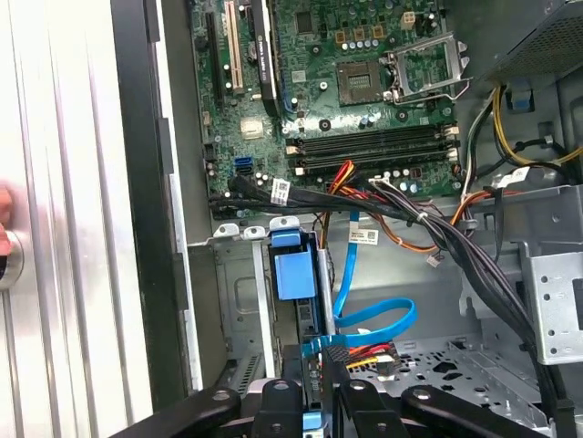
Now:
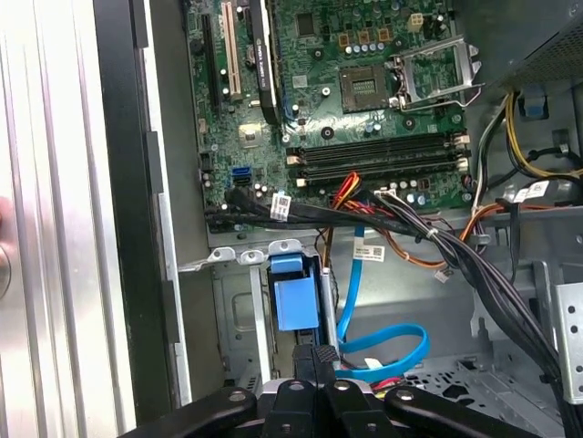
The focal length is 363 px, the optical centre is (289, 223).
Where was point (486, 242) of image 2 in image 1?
[474, 226]
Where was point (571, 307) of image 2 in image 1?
[544, 277]
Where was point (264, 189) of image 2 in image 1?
[265, 178]
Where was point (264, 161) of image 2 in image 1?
[265, 152]
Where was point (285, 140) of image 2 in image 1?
[285, 131]
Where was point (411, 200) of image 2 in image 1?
[404, 188]
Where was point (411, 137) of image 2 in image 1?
[404, 128]
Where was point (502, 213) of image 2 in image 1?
[488, 199]
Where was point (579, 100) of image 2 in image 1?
[563, 94]
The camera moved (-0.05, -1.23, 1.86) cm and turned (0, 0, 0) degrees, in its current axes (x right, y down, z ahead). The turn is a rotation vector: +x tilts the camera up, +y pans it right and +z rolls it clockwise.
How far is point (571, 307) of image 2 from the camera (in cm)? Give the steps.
Same point in image 1: (544, 277)
Lens distortion: small
With the camera's turn undone = (544, 277) rotated by (0, 0, 0) degrees = (544, 277)
Disparity in y = 277 - 307 = -30 px
Pixels from centre = 277 - 223 = 54 px
Depth = (focal length * move down - pixels from centre * move ahead) / disparity = (363 * (-1.23) - 54 * 1.86) / (-30) = (-446.49 - 100.44) / (-30) = -546.93 / (-30) = 18.2 cm
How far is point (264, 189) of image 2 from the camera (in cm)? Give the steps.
Same point in image 1: (265, 178)
Lens distortion: small
With the camera's turn undone = (265, 178) rotated by (0, 0, 0) degrees = (265, 178)
Disparity in y = 178 - 189 = -11 px
Pixels from centre = 178 - 223 = -45 px
Depth = (focal length * move down - pixels from centre * move ahead) / disparity = (363 * (-1.23) - (-45) * 1.86) / (-11) = (-446.49 - (-83.7)) / (-11) = -362.79 / (-11) = 33.0 cm
